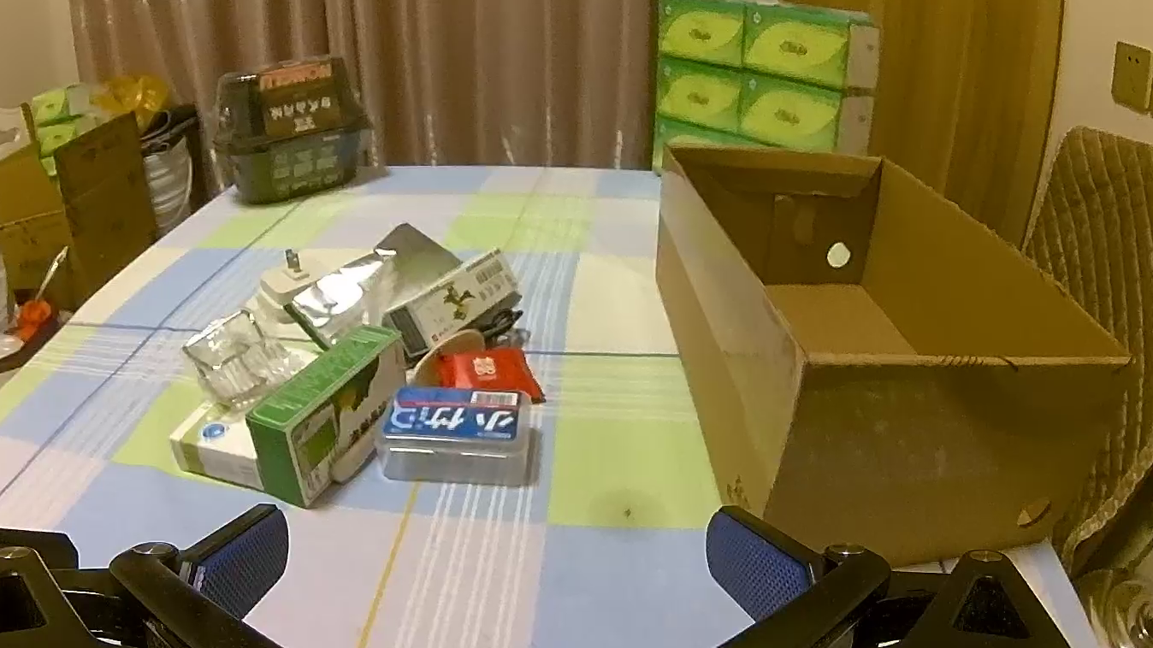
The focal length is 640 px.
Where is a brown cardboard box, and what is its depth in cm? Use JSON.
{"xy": [915, 400], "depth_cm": 22.2}
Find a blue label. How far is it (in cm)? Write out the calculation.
Location: (421, 412)
Edges: (390, 411), (518, 417)
Apparent span = √((518 − 390)² + (417 − 411)²) = 128 px
Actual span ≈ 7.4 cm
Distance from the camera = focal length × actual span ÷ apparent span = 640 × 7.4 ÷ 128 = 37.0 cm
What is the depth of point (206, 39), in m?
1.533
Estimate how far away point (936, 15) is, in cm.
64.5
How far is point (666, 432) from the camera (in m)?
0.393
